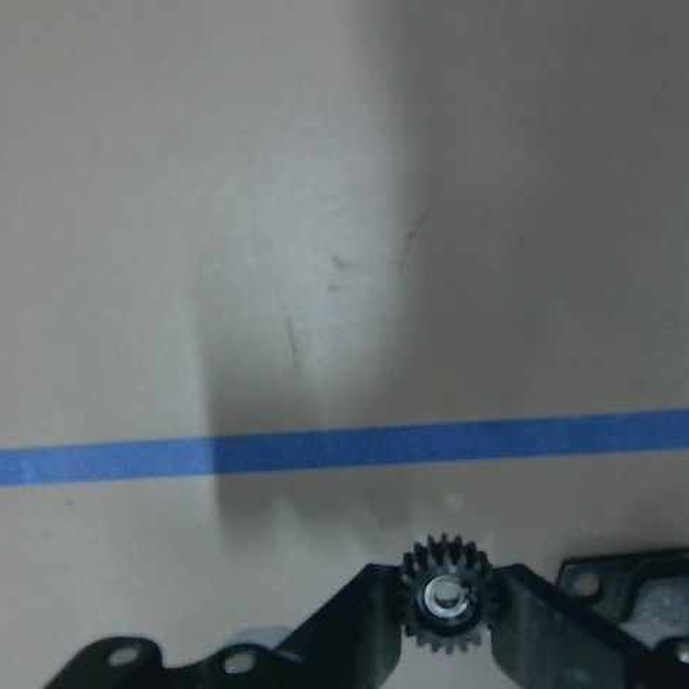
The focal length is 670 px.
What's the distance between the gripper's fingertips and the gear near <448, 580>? about 24mm
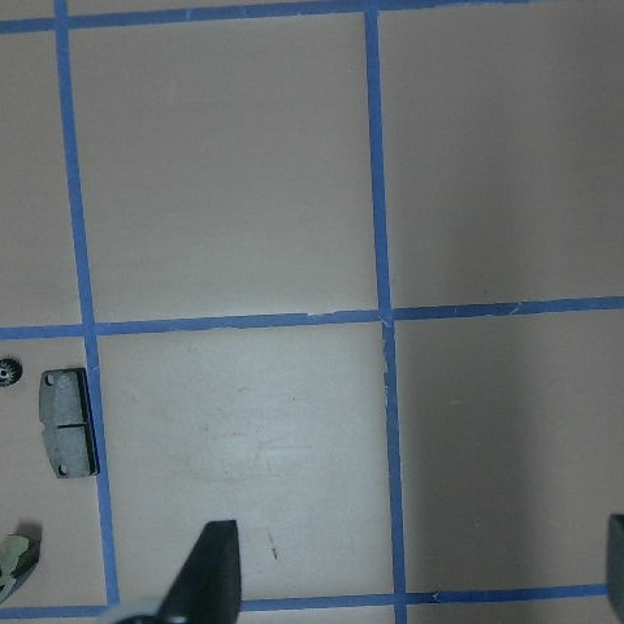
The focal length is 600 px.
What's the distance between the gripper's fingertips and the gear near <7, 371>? about 447mm
